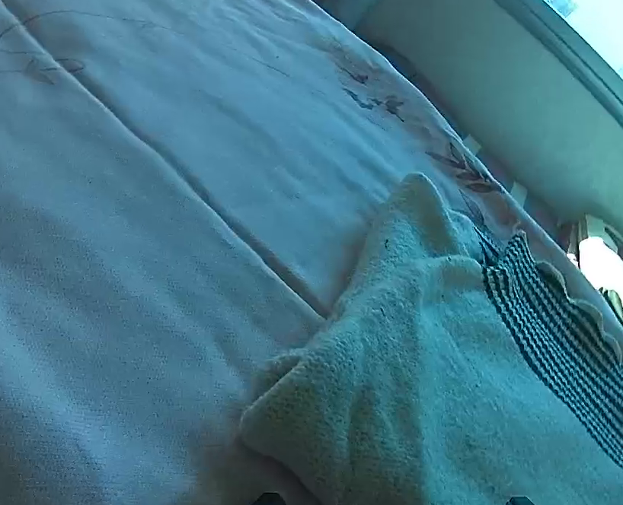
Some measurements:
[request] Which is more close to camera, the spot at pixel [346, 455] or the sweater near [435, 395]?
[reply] the spot at pixel [346, 455]
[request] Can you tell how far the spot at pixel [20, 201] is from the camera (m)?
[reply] approx. 0.165 meters
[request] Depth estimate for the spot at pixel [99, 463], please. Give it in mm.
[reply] approx. 125 millimeters
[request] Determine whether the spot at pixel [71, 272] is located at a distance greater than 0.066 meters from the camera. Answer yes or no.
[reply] yes
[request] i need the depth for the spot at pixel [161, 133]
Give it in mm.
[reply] approx. 233 millimeters
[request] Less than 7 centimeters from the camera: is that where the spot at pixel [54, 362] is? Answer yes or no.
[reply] no
